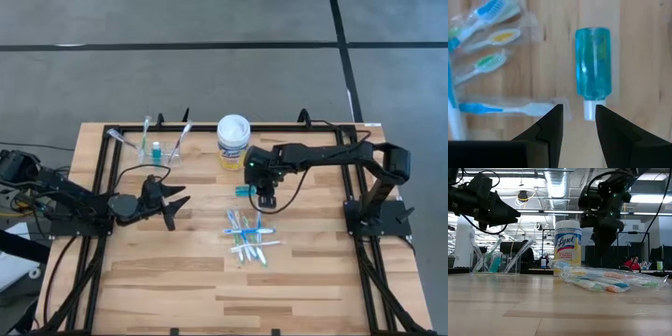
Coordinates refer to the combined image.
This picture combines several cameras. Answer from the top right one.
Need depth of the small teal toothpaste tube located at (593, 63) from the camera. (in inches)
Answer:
5.7 inches
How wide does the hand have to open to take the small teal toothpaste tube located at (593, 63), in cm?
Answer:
3.4 centimetres
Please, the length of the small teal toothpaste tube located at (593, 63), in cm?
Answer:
9.0 centimetres
